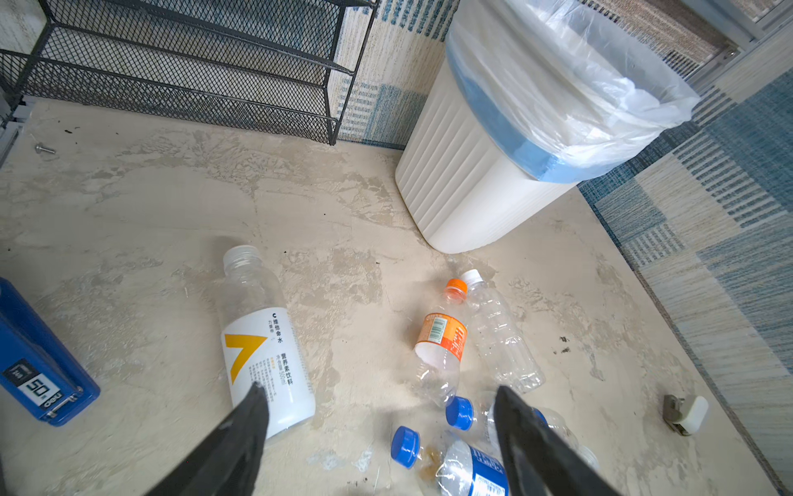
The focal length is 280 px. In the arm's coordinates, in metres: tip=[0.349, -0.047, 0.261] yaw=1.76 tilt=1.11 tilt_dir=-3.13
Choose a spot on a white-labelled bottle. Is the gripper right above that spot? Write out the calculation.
White-labelled bottle: at (265, 361)
Where the gripper would land: (295, 433)
Gap right in the picture ≈ -0.041 m
Gap up in the picture ≈ 0.047 m
Picture right, in the arm's axes = (cos(yaw), sin(yaw)) = (cos(1.76), sin(1.76)) = (-0.188, 0.982)
Picture up, in the arm's axes = (-sin(yaw), cos(yaw)) = (-0.982, -0.188)
Move = gap right * picture right + gap up * picture up = -0.041 * (-0.188, 0.982) + 0.047 * (-0.982, -0.188) = (-0.038, -0.049) m
New position = tip + move = (0.349, -0.047) + (-0.038, -0.049) = (0.311, -0.096) m
Length of the move = sqrt((-0.038)^2 + (-0.049)^2) = 0.062 m
Lined up (within 0.02 m)? 0.062 >= 0.02, so no
